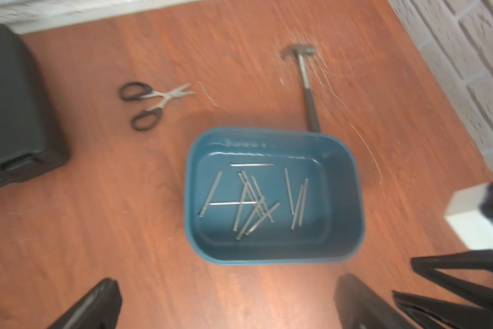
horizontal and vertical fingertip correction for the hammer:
Right 13.2 centimeters; up 4.8 centimeters.
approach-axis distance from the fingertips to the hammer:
41.0 centimeters.
